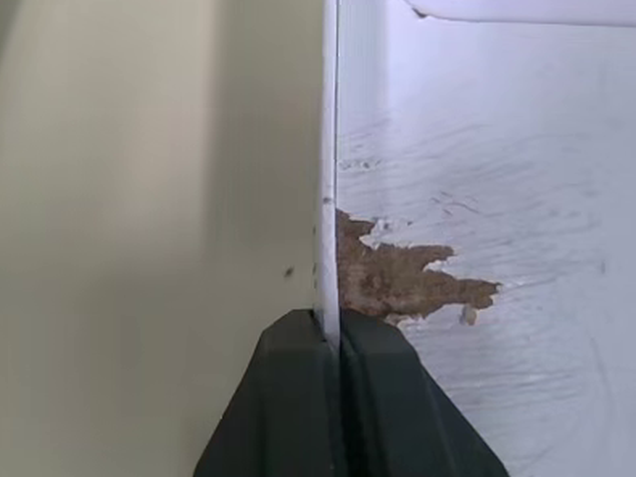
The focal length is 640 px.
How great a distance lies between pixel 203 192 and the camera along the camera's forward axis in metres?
0.130

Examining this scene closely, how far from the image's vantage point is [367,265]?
114 mm

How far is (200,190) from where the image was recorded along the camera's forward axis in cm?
13.0

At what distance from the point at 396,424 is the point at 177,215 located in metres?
0.076

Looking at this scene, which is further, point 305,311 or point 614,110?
point 614,110

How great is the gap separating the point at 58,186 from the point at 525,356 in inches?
3.79

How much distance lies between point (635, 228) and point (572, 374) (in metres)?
0.031

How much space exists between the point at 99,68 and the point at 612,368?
0.385ft

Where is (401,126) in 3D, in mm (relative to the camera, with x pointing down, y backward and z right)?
(-21, -123, 15)

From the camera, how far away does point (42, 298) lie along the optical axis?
12.1 centimetres

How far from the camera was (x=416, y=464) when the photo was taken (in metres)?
0.062

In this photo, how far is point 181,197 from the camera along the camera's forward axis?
12.9 cm

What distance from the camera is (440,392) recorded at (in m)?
0.073

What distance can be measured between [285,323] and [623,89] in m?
0.088

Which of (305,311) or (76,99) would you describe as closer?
(305,311)

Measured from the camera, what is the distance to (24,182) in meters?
0.127

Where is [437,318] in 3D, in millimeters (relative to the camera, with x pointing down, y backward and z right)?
(14, -114, 21)

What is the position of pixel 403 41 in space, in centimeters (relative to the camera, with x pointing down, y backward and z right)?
(-3.8, -12.8, 1.6)

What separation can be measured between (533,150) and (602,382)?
0.145 ft

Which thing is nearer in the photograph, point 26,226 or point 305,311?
point 305,311

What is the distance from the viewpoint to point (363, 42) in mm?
127
